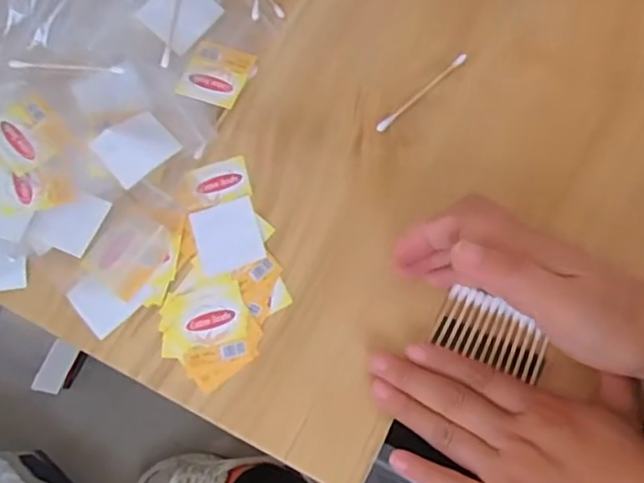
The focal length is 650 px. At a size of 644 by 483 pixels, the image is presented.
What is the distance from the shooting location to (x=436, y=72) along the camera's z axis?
409 mm

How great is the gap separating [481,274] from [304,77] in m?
0.199

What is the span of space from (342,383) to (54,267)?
19.0 centimetres

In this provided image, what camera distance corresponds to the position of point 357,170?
0.399m

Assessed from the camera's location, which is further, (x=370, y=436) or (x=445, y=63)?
(x=445, y=63)

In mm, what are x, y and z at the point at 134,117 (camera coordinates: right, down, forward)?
(-118, -78, 417)

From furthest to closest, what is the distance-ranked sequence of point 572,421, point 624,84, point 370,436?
point 624,84, point 370,436, point 572,421

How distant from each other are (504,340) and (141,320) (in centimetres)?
21.2

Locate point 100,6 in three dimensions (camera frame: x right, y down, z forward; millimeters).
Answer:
(-143, -153, 434)

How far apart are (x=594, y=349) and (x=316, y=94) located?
0.771 ft

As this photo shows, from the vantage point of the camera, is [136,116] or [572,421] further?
[136,116]

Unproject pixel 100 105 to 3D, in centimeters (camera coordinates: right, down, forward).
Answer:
(-14.1, -8.6, 42.2)

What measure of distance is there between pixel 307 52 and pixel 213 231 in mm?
134

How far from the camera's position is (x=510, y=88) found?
40.1 cm

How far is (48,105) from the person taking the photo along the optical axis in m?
0.422

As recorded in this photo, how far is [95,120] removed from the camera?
0.420 m

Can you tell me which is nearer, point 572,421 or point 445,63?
point 572,421

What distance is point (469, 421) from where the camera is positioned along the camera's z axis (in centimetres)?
32.6

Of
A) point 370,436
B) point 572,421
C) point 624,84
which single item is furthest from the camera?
point 624,84

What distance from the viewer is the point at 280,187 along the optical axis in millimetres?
405

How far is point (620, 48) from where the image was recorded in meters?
0.397

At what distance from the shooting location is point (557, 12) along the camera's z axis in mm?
403

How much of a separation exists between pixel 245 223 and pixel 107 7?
0.173 m
